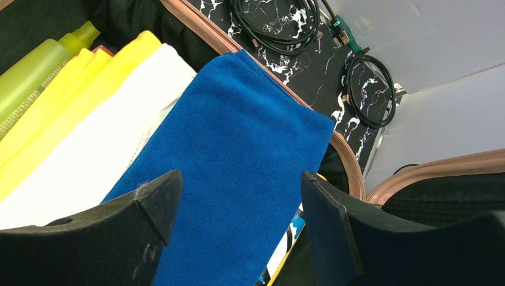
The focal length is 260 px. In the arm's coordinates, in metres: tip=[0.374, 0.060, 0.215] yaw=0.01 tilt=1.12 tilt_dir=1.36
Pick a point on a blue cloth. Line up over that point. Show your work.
Blue cloth: at (237, 135)
Spot straight below the gripper: (201, 183)
Error right in the picture ≈ 0.030 m
Error up in the picture ≈ 0.045 m
Picture right, in the arm's axes = (cos(yaw), sin(yaw)) = (cos(0.01), sin(0.01)) = (1.000, 0.010)
Picture up, in the arm's axes = (-sin(yaw), cos(yaw)) = (-0.010, 1.000)
Move = error right × picture right + error up × picture up = 0.030 × (1.000, 0.010) + 0.045 × (-0.010, 1.000) = (0.030, 0.045) m
Goal = tip + move = (0.374, 0.060) + (0.030, 0.045) = (0.404, 0.105) m
Distance to move = √(0.030² + 0.045²) = 0.054 m
Already lined up (within 0.02 m)? 0.054 ≥ 0.02, so no
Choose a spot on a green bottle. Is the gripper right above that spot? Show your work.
Green bottle: at (25, 80)
Spot straight below the gripper: (201, 183)
Error right in the picture ≈ -0.147 m
Error up in the picture ≈ 0.088 m
Picture right, in the arm's axes = (cos(yaw), sin(yaw)) = (cos(0.01), sin(0.01)) = (1.000, 0.010)
Picture up, in the arm's axes = (-sin(yaw), cos(yaw)) = (-0.010, 1.000)
Move = error right × picture right + error up × picture up = -0.147 × (1.000, 0.010) + 0.088 × (-0.010, 1.000) = (-0.148, 0.087) m
Goal = tip + move = (0.374, 0.060) + (-0.148, 0.087) = (0.226, 0.147) m
Distance to move = √((-0.148)² + 0.087²) = 0.172 m
Lined up (within 0.02 m)? 0.172 ≥ 0.02, so no
